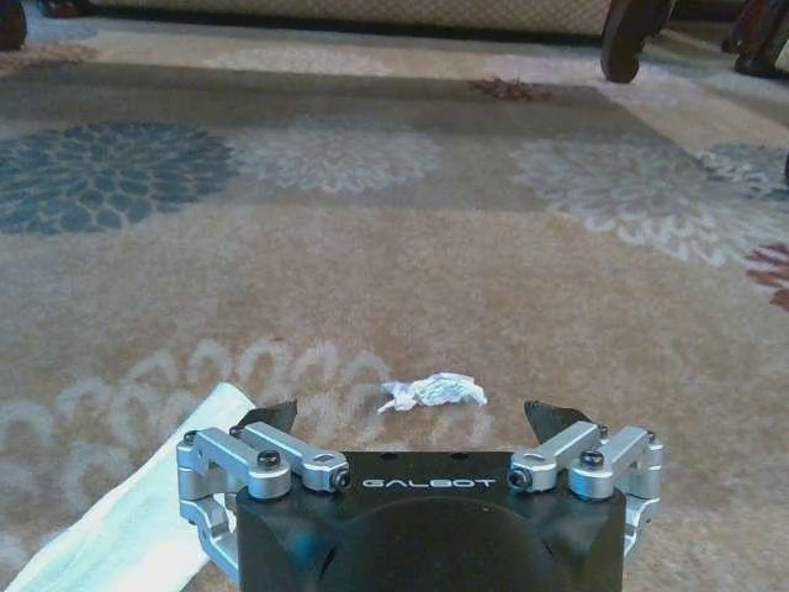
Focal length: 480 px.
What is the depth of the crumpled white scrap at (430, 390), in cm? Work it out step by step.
Real size ≈ 6.8 cm
Edge pixels: (390, 394), (481, 387)
Size in the image = √((481 − 390)² + (394 − 387)²) = 91 px
Distance = focal length × real size ÷ size in the image = 480 × 6.8 ÷ 91 = 35.9 cm
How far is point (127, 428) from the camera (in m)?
0.333
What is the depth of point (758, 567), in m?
0.283
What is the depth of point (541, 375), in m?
0.398
